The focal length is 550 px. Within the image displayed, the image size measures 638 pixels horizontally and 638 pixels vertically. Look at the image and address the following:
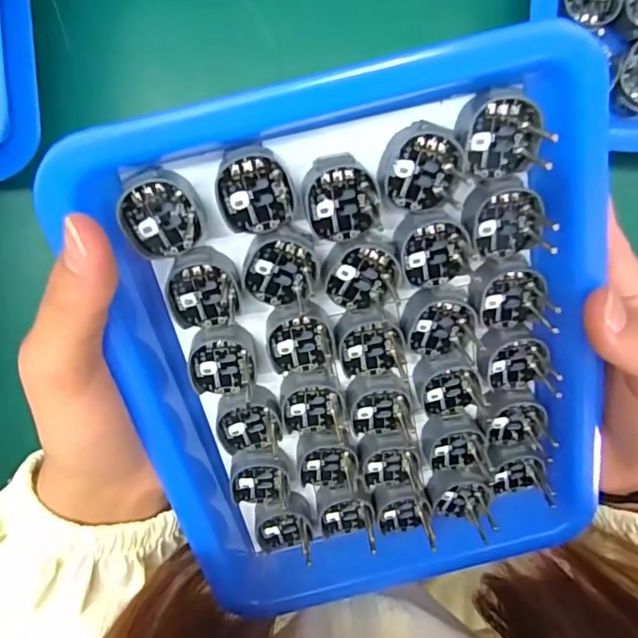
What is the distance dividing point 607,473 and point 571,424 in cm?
3.1

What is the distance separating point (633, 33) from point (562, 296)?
120mm

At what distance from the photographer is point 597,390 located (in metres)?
0.22

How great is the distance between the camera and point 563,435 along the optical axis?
0.23m

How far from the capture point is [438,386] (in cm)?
22.5

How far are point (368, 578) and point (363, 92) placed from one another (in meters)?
0.23

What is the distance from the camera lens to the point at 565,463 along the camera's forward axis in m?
0.24

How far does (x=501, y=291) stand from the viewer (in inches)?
8.22

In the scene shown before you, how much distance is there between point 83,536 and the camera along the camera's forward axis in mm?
214

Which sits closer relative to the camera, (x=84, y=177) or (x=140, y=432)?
(x=84, y=177)

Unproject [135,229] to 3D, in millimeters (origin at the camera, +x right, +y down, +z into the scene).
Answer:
(-61, -30, 183)

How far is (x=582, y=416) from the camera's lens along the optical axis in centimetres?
22.6

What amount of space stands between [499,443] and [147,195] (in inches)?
6.98

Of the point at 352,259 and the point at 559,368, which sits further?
the point at 559,368

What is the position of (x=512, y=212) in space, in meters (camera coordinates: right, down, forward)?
(0.069, -0.038, 0.196)

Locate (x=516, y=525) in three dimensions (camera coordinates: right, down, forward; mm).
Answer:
(93, 98, 261)

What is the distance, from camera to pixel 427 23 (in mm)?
226

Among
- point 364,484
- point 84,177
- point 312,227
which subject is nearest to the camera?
point 84,177

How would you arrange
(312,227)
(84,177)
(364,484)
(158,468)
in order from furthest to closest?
(364,484) → (158,468) → (312,227) → (84,177)

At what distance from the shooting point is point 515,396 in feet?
0.76

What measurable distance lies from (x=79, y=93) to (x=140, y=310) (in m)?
0.10

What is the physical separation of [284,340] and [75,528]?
10.9 cm

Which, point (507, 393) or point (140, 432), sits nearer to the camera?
point (140, 432)
